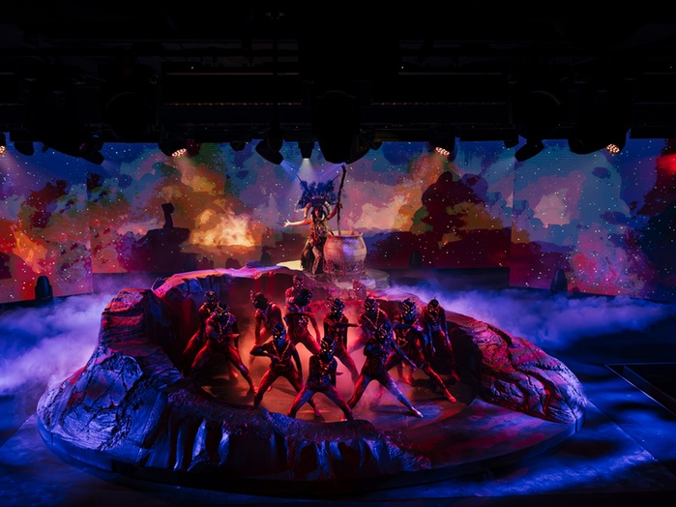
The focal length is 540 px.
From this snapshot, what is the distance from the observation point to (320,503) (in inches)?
164

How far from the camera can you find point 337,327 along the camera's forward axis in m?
6.08

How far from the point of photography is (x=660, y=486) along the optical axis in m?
4.47

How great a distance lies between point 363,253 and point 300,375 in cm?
416

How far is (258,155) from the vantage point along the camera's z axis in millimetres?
13063

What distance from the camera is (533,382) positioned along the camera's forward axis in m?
5.55

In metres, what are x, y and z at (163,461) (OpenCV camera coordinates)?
(-1.43, 1.70, 4.41)

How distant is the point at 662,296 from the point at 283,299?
7.12m

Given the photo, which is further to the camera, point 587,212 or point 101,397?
point 587,212

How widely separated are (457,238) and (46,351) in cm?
941

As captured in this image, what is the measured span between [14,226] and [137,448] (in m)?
8.11

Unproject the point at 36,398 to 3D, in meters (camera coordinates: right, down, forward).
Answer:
(-3.51, 1.68, 6.21)

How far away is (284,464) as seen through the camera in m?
4.34

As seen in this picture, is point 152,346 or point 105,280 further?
point 105,280

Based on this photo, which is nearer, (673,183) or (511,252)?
(673,183)

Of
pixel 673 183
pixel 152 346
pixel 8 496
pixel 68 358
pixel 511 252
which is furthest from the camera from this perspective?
pixel 511 252

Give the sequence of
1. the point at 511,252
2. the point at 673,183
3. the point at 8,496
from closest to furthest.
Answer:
the point at 8,496, the point at 673,183, the point at 511,252

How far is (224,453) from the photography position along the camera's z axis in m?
4.34

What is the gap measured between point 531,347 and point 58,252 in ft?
31.9

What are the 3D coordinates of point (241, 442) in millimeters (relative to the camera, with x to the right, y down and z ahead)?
(-784, 1531, 4380)

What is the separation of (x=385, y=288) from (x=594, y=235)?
440cm

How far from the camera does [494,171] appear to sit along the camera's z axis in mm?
13116

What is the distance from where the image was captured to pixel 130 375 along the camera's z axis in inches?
194
